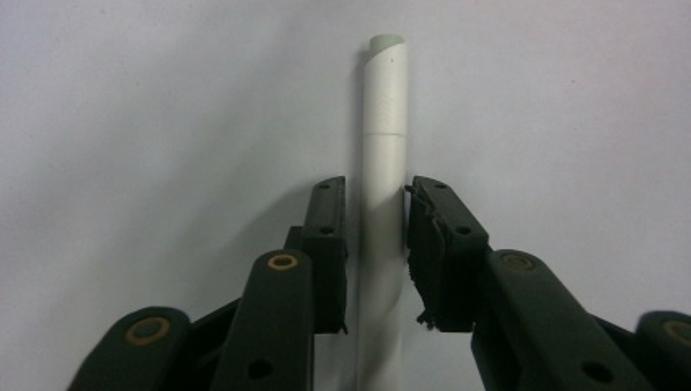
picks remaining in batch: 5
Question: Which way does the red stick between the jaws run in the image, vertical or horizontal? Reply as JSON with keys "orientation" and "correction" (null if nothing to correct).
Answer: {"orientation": "vertical", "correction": "the stick is white, not red"}

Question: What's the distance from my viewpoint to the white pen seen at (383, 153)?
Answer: 9.7 cm

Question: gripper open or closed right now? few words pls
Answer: Partly open, jaws around an object

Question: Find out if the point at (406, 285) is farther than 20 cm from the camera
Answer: no

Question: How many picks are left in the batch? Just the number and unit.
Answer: 5 picks

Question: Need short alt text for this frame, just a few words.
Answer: Black gripper jaws around a white cylindrical stick

